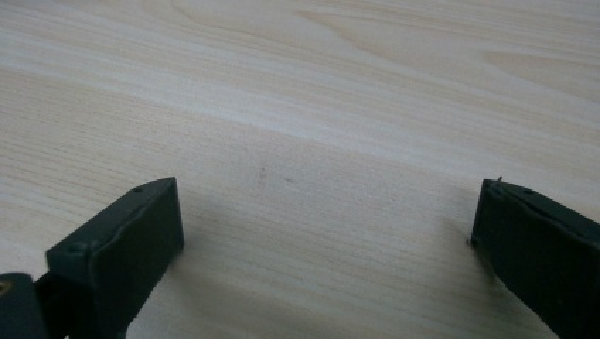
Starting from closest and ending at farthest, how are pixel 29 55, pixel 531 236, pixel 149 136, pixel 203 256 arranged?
1. pixel 531 236
2. pixel 203 256
3. pixel 149 136
4. pixel 29 55

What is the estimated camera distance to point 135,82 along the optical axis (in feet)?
0.430

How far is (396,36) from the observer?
14.4cm

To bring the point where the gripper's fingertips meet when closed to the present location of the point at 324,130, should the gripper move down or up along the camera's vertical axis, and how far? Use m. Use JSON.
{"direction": "up", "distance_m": 0.021}

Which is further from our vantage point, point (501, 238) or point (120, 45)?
point (120, 45)

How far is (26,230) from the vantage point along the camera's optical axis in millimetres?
101

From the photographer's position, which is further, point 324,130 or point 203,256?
point 324,130

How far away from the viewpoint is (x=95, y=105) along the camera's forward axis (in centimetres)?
12.5

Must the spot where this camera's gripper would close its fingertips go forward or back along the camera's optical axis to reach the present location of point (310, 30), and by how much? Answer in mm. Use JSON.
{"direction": "forward", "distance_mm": 33}

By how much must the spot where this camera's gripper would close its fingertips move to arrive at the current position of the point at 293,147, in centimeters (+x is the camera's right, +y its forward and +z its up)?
(-1.1, 0.3, 1.5)

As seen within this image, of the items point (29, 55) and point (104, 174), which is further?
point (29, 55)

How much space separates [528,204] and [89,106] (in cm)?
15.2

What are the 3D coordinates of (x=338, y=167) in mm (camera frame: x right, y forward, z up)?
(14, 112, 1)

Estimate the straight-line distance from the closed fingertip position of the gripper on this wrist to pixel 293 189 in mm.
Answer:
12

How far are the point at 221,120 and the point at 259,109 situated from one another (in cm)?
1.6

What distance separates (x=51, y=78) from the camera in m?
0.132

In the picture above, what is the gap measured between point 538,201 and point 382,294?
0.048 m

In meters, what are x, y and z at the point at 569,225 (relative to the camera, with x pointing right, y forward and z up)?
(0.054, 0.061, -0.011)

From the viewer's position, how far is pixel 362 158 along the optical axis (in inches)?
4.47

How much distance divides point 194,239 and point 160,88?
6.9 centimetres

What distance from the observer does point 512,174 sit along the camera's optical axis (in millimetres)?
111

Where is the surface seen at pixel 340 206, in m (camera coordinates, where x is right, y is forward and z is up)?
(0.014, 0.105, -0.013)

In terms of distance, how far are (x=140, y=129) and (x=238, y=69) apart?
47mm

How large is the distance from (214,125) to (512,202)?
0.328ft

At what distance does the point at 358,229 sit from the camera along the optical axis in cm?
10.1

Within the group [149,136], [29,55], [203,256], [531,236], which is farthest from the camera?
[29,55]

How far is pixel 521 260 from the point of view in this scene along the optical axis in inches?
2.78
